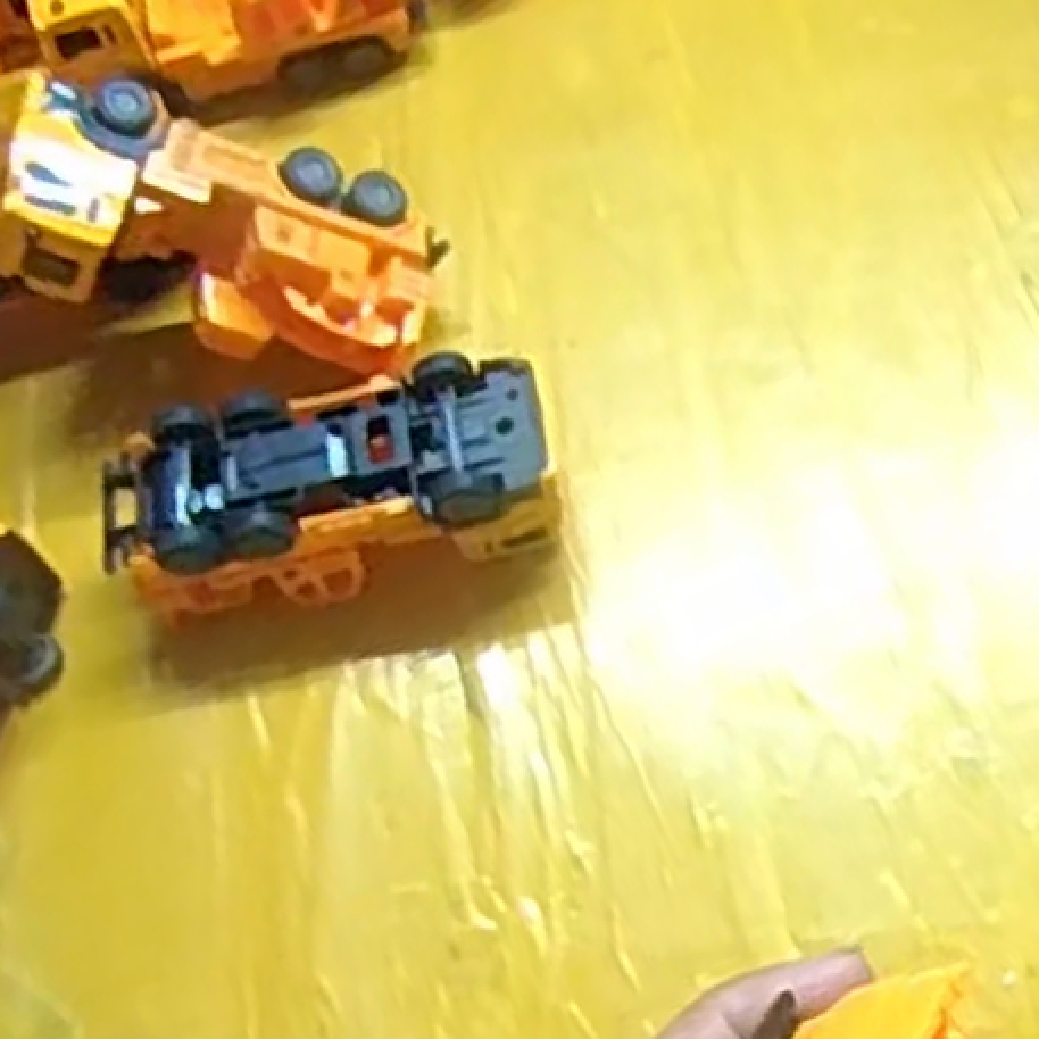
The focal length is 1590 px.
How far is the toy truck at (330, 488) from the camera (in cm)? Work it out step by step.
Edge pixels: (101, 541), (550, 447)
Physical span ≈ 10.9 cm
Span in pixels = √((550 − 101)² + (541 − 447)²) = 459 px
Depth = focal length × physical span ÷ span in pixels = 1590 × 10.9 ÷ 459 = 37.8 cm
